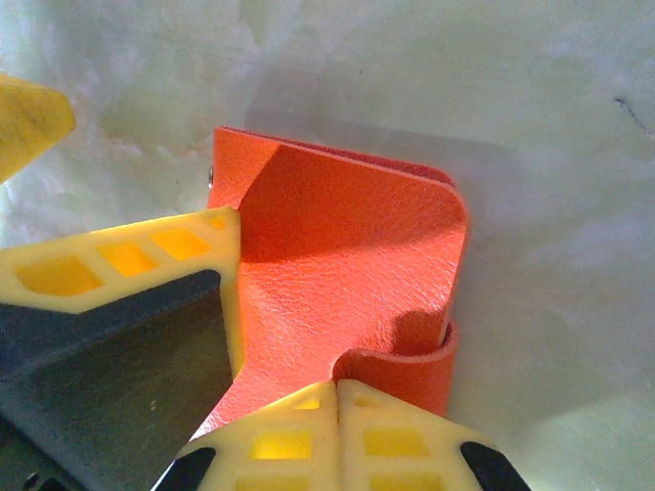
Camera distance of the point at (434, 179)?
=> 3.3 in
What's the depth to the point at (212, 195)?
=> 4.5 in
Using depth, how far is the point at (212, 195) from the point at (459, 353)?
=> 3.1 in
